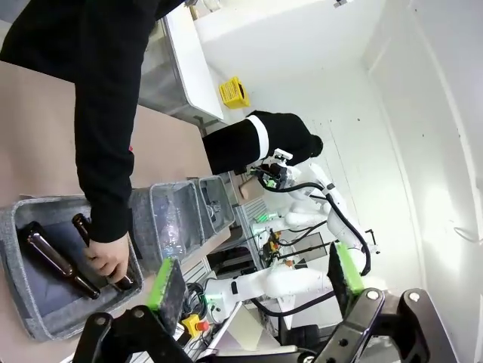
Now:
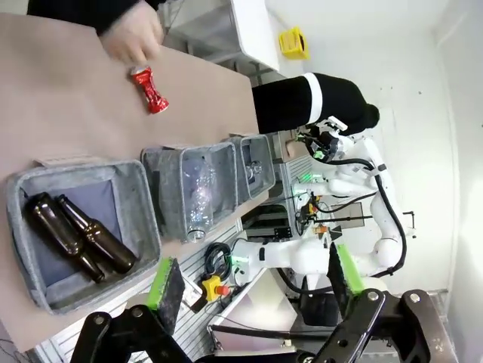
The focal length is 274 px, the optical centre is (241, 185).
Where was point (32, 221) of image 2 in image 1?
[25, 249]
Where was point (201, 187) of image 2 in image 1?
[170, 222]
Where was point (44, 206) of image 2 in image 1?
[36, 234]
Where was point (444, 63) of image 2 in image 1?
[377, 86]
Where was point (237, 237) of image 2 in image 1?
[207, 277]
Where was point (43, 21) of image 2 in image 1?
[22, 71]
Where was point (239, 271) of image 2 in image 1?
[215, 309]
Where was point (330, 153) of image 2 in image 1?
[281, 181]
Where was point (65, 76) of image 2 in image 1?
[43, 122]
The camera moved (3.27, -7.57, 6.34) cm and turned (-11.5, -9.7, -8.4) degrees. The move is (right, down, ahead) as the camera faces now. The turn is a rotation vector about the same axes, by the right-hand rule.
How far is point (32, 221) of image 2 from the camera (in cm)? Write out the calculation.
In image 1: (25, 249)
Lens distortion: too large to triangulate
Depth ≈ 36.4 cm
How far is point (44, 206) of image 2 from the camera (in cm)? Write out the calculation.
In image 1: (36, 234)
Lens distortion: too large to triangulate
Depth ≈ 35.5 cm
